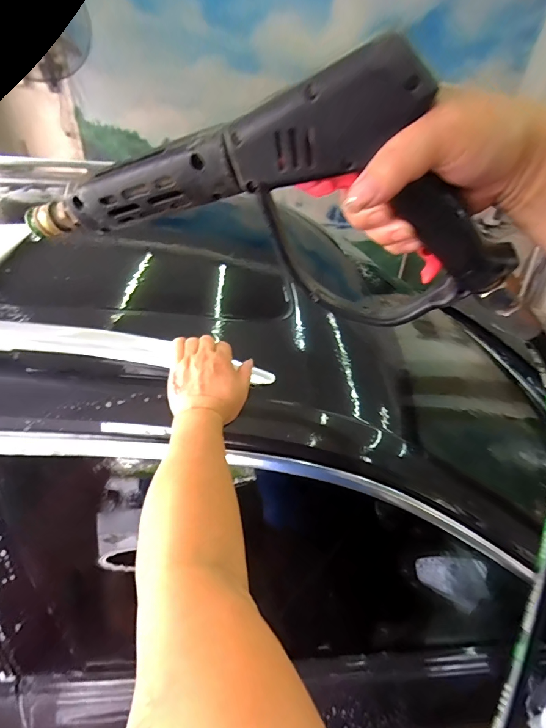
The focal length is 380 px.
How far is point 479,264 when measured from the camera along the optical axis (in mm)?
256

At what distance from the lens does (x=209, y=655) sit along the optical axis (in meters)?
0.18

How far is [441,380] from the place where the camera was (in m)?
1.61

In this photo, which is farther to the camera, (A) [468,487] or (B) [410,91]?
(A) [468,487]

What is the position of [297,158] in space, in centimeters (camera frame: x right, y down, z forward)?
(1.4, -12.0, 22.1)

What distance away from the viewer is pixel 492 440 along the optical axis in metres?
1.65

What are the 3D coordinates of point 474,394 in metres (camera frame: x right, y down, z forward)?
(0.904, 0.139, 1.700)

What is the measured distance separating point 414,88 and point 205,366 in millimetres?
371

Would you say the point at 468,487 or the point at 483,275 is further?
the point at 468,487

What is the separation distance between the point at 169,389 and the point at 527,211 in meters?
0.42

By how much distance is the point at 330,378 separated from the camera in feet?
3.14

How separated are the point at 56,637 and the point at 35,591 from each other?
0.308 ft

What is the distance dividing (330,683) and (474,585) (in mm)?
525

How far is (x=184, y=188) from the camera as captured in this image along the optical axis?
0.804ft

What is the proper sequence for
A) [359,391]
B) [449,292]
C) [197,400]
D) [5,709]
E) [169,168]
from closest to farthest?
[169,168]
[449,292]
[197,400]
[5,709]
[359,391]

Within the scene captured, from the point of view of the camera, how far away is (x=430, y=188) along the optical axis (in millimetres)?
226

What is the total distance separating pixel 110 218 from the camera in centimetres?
27.5

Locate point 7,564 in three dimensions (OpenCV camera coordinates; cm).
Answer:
(-36.5, 27.6, 52.0)

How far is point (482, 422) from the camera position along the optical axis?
1.63 m

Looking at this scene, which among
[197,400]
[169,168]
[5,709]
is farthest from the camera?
[5,709]

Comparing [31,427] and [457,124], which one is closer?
[457,124]

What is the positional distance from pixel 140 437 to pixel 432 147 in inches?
17.91

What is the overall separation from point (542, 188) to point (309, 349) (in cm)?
72.0
